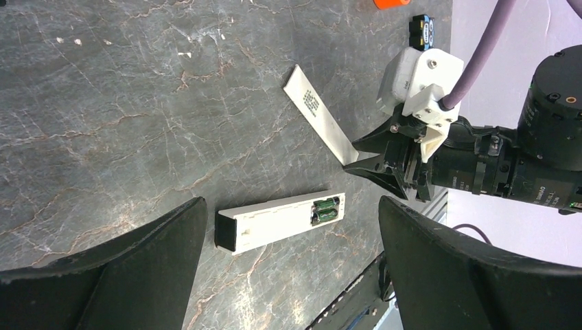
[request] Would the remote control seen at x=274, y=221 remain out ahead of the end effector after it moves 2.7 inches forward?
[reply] No
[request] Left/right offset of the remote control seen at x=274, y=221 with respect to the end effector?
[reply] The sideways correction needed to align the end effector with the remote control seen at x=274, y=221 is 0.6 inches to the left.
